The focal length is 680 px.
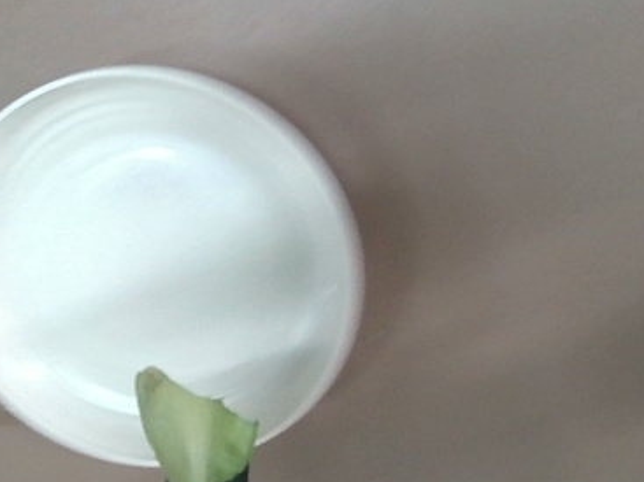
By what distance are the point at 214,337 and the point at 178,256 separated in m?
0.046

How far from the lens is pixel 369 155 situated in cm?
31.8

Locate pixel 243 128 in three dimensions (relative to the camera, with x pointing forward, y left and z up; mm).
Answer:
(298, 35, 49)

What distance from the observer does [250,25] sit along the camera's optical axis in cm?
29.9

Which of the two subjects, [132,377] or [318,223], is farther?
[132,377]

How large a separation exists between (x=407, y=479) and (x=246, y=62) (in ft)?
0.776

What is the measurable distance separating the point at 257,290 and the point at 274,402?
0.191ft

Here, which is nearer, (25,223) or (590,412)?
(25,223)

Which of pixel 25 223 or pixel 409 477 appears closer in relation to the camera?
pixel 25 223

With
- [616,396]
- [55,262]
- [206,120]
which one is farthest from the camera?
[616,396]

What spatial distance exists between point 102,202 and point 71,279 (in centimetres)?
4.4

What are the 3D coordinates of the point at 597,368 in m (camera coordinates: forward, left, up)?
(0.352, -0.137, -0.064)

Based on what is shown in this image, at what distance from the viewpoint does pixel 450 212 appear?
0.327m

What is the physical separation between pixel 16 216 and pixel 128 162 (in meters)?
0.062

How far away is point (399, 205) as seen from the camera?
326mm

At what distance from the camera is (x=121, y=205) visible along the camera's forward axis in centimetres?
31.9

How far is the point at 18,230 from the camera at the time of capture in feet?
1.041

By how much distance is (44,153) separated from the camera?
304 millimetres

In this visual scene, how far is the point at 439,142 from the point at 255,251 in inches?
3.90

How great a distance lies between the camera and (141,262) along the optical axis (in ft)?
1.075

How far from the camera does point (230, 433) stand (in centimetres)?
15.2

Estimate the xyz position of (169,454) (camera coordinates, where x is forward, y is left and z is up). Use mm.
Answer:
(146, 34, -47)

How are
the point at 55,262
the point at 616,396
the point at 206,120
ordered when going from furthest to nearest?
the point at 616,396 → the point at 55,262 → the point at 206,120
